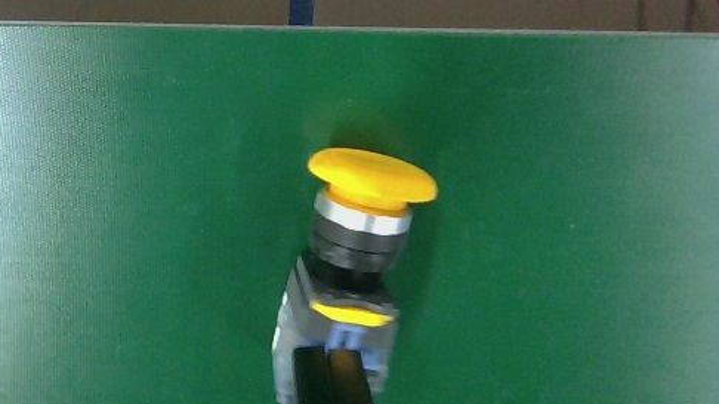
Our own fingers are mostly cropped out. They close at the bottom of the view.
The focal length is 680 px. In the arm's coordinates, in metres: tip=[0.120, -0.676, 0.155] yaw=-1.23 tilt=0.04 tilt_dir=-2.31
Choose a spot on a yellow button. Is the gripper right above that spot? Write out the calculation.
Yellow button: pixel (372, 182)
Spot straight below the gripper: (313, 318)
Error right in the picture ≈ 0.019 m
Error up in the picture ≈ 0.039 m
Picture right, in the arm's axes = (cos(yaw), sin(yaw)) = (cos(-1.23), sin(-1.23)) = (0.334, -0.942)
Picture up, in the arm's axes = (-sin(yaw), cos(yaw)) = (0.942, 0.334)
Move = error right × picture right + error up × picture up = 0.019 × (0.334, -0.942) + 0.039 × (0.942, 0.334) = (0.043, -0.005) m
New position = tip + move = (0.120, -0.676) + (0.043, -0.005) = (0.163, -0.681) m
Distance to move = √(0.043² + (-0.005)²) = 0.043 m
Lined up (within 0.02 m)? 0.043 ≥ 0.02, so no
